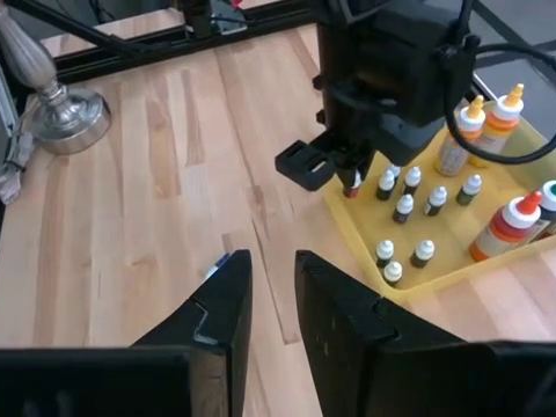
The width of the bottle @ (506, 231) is 3.4 centimeters.
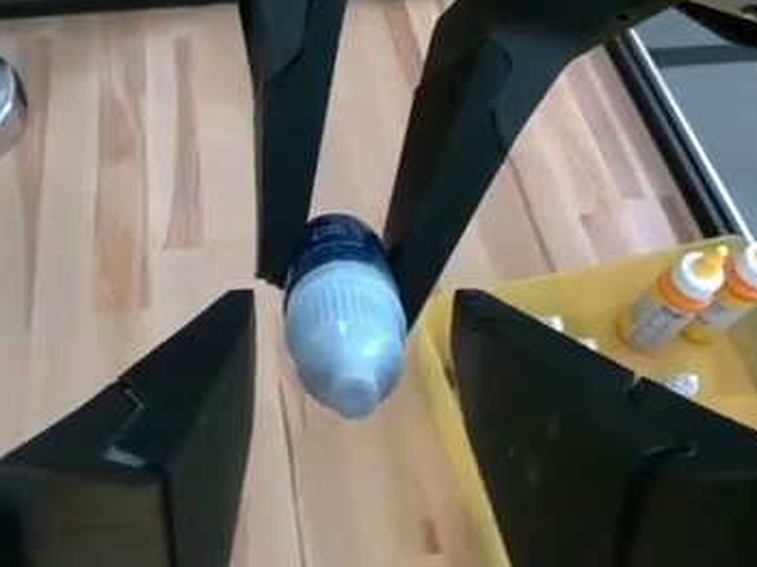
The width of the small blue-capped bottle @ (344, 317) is 1.7 centimeters.
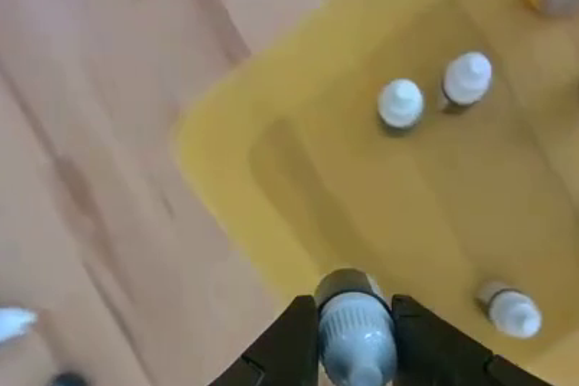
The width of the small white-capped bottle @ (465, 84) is 1.9 centimeters.
